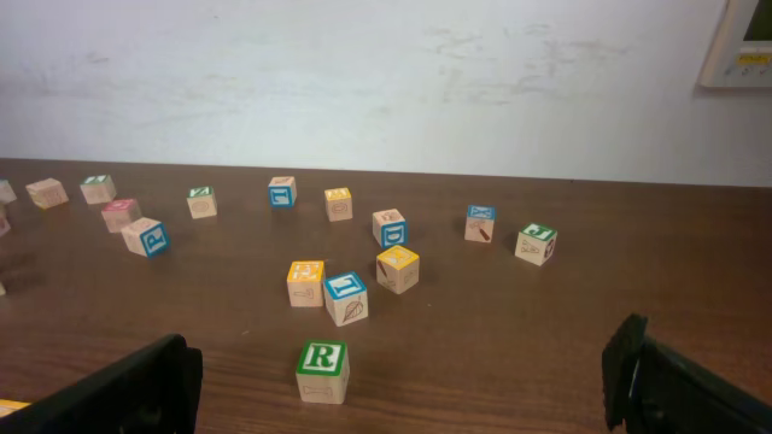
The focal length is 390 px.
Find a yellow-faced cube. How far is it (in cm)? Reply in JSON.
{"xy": [306, 270], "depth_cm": 35.9}
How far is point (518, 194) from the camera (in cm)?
55.4
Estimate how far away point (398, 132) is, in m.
0.60
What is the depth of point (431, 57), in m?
0.54
